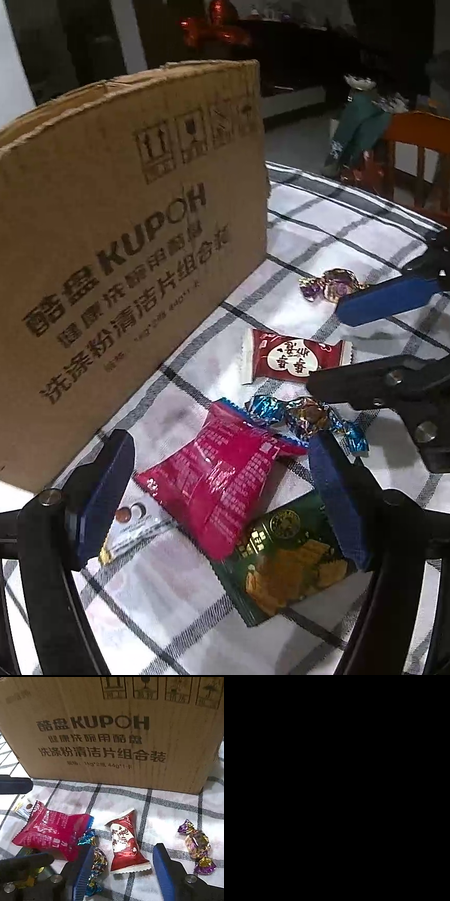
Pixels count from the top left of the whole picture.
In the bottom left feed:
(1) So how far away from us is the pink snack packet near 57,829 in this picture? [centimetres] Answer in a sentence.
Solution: In camera coordinates, the pink snack packet near 57,829 has a depth of 14.1 centimeters.
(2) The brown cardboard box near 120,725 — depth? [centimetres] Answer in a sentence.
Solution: In this image, the depth of the brown cardboard box near 120,725 is roughly 12.4 centimeters.
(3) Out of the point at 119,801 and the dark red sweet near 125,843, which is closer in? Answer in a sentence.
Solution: Comparing the point at 119,801 with the dark red sweet near 125,843, the nearer to the camera is the dark red sweet near 125,843.
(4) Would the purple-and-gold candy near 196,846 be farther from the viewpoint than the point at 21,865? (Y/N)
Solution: Y
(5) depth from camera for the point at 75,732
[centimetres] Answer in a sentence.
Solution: The point at 75,732 sits 13.9 centimeters from the camera.
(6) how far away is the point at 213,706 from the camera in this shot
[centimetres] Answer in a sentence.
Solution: The estimated depth of the point at 213,706 from the camera is 8.7 centimeters.
